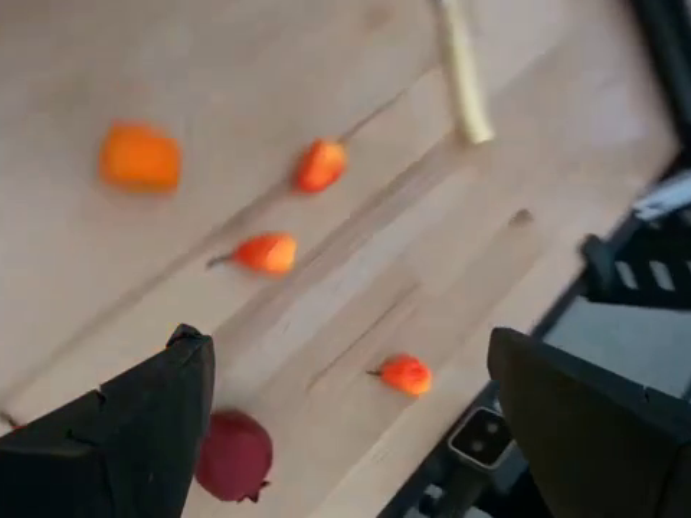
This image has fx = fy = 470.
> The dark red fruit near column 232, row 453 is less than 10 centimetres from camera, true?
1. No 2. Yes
1
